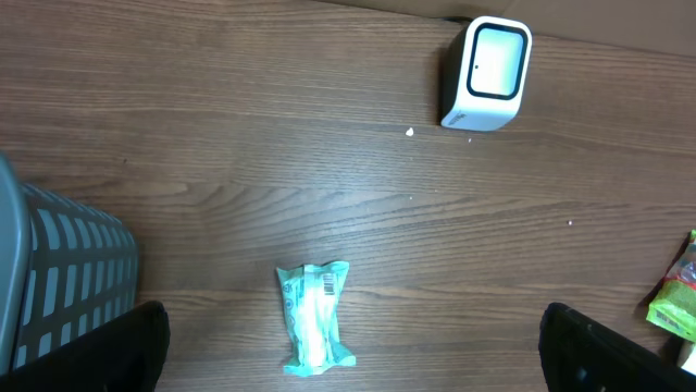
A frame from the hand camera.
depth of the point at (25, 175) ... 38.5 centimetres.
camera depth of the point at (289, 62) ... 45.8 centimetres.
the point at (365, 171) depth ... 46.4 centimetres.
sensor-to-point at (246, 209) distance ... 42.8 centimetres.
camera-to-point at (386, 86) distance ... 48.2 centimetres.
real distance the point at (386, 86) to the point at (289, 62) ... 13.3 centimetres.
